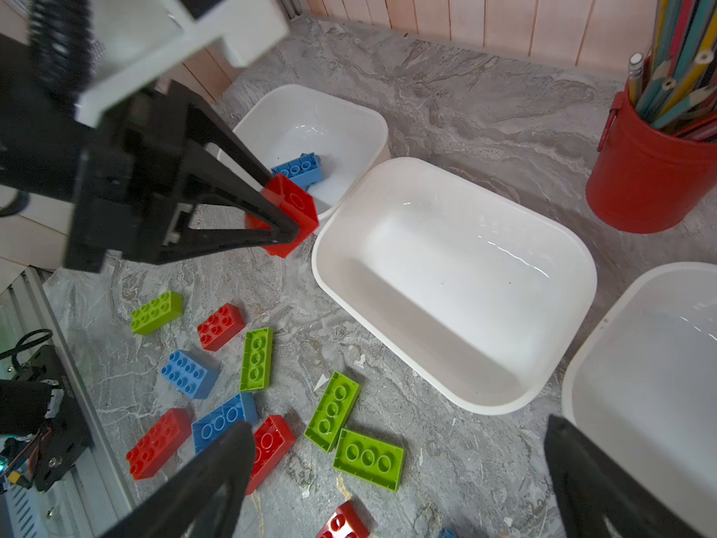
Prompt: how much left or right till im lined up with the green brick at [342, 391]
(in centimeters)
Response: 6.4 centimeters to the left.

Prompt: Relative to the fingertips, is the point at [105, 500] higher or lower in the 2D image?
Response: Lower.

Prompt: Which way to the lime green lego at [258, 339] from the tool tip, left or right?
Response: Left.

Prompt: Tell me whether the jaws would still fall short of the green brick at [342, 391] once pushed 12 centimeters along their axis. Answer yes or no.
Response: Yes.

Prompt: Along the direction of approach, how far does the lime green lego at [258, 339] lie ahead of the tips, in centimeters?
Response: 22.2 centimeters.

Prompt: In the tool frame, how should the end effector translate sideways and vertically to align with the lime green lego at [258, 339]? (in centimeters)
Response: 17.5 centimeters to the left, 14.6 centimeters down.

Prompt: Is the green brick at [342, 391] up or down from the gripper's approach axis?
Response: Down.

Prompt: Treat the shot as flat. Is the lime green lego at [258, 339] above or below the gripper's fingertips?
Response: Above.

